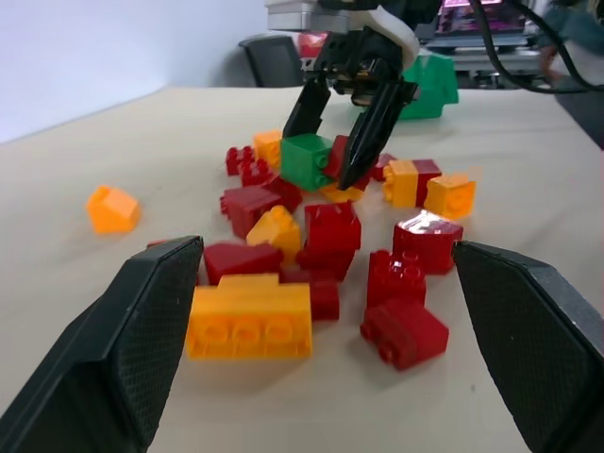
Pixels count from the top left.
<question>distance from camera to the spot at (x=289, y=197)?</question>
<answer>about 27.2 centimetres</answer>
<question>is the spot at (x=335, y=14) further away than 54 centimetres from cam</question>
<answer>nope</answer>
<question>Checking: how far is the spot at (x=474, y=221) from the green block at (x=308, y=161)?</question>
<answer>about 12.4 centimetres</answer>
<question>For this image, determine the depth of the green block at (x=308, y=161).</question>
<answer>about 26.3 centimetres</answer>
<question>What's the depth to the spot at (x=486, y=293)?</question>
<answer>about 8.5 centimetres</answer>
